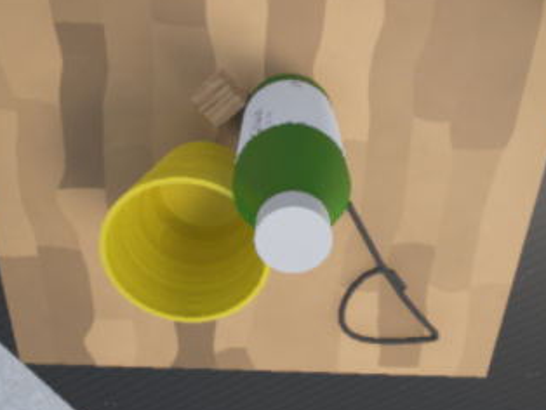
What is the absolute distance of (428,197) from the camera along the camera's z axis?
0.370 meters

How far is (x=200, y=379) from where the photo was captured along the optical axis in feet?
1.479

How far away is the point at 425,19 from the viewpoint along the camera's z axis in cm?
31.7

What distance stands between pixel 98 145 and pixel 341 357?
9.42 inches

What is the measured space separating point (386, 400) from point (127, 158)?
0.283 m

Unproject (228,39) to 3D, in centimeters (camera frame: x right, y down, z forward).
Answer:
(-2.5, -9.6, 32.4)

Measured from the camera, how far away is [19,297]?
1.356ft

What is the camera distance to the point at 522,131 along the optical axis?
0.348 meters

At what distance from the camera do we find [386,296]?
0.409 metres

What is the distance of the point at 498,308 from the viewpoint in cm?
41.3

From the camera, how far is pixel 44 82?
13.29 inches

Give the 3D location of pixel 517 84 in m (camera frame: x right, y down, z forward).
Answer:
(0.147, -0.073, 0.334)
